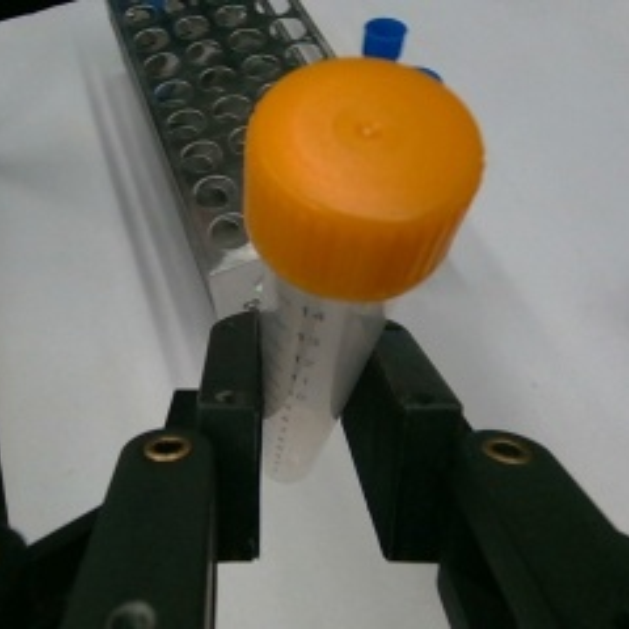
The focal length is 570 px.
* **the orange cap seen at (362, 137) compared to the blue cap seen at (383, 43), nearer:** the orange cap
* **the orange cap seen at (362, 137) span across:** 2.0 cm
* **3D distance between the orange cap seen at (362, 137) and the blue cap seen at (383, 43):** 19.3 cm
